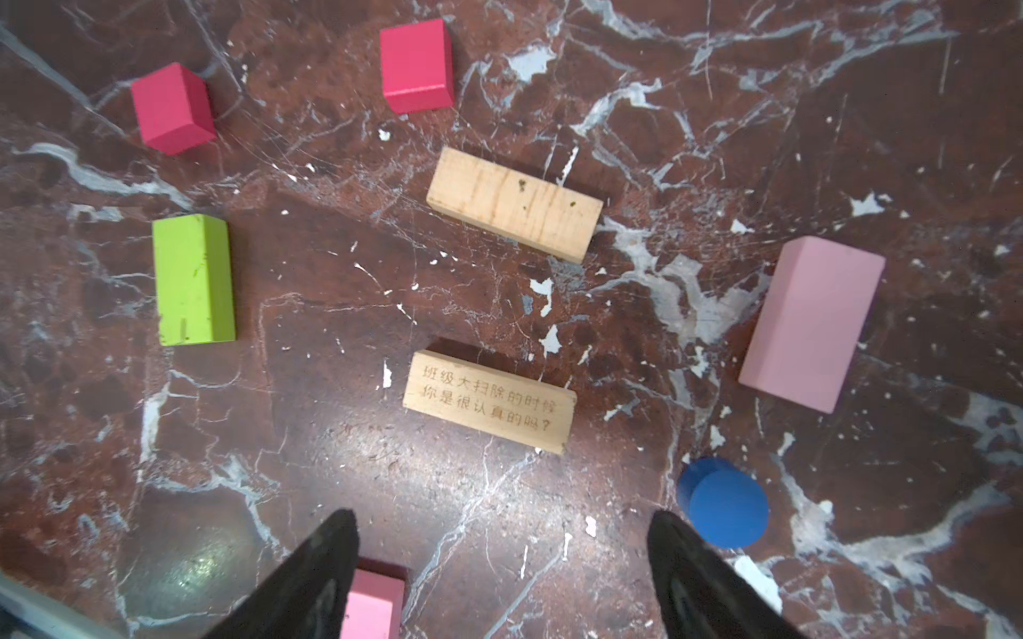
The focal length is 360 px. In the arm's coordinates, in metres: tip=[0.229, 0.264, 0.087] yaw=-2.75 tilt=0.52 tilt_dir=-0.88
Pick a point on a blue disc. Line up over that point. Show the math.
Blue disc: at (730, 511)
Spot straight below the gripper: (519, 449)
Gap right in the picture: about 0.084 m
Gap up in the picture: about -0.021 m
Picture right, in the arm's axes = (cos(yaw), sin(yaw)) = (cos(-2.75), sin(-2.75)) = (-0.924, -0.382)
Picture up, in the arm's axes = (-sin(yaw), cos(yaw)) = (0.382, -0.924)
Move = gap right * picture right + gap up * picture up = 0.084 * (-0.924, -0.382) + (-0.021) * (0.382, -0.924) = (-0.086, -0.013) m
Target = tip + move = (0.229, 0.264) + (-0.086, -0.013) = (0.143, 0.251) m
Distance to move = sqrt((-0.086)^2 + (-0.013)^2) = 0.087 m
Lined up before the move (within 0.02 m)? 0.087 >= 0.02, so no
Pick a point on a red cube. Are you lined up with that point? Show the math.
Red cube: at (172, 100)
Spot straight below the gripper: (519, 449)
Gap right in the picture: about -0.174 m
Gap up in the picture: about 0.158 m
Picture right, in the arm's axes = (cos(yaw), sin(yaw)) = (cos(-2.75), sin(-2.75)) = (-0.924, -0.382)
Picture up, in the arm's axes = (-sin(yaw), cos(yaw)) = (0.382, -0.924)
Move = gap right * picture right + gap up * picture up = -0.174 * (-0.924, -0.382) + 0.158 * (0.382, -0.924) = (0.221, -0.080) m
Target = tip + move = (0.229, 0.264) + (0.221, -0.080) = (0.450, 0.184) m
Distance to move = sqrt(0.221^2 + (-0.080)^2) = 0.235 m
Lined up (within 0.02 m)? 0.235 >= 0.02, so no
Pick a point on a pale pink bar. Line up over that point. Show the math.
Pale pink bar: at (822, 289)
Spot straight below the gripper: (519, 449)
Gap right in the picture: about 0.119 m
Gap up in the picture: about 0.062 m
Picture right, in the arm's axes = (cos(yaw), sin(yaw)) = (cos(-2.75), sin(-2.75)) = (-0.924, -0.382)
Picture up, in the arm's axes = (-sin(yaw), cos(yaw)) = (0.382, -0.924)
Move = gap right * picture right + gap up * picture up = 0.119 * (-0.924, -0.382) + 0.062 * (0.382, -0.924) = (-0.086, -0.103) m
Target = tip + move = (0.229, 0.264) + (-0.086, -0.103) = (0.143, 0.161) m
Distance to move = sqrt((-0.086)^2 + (-0.103)^2) = 0.134 m
Lined up before the move (within 0.02 m)? 0.134 >= 0.02, so no
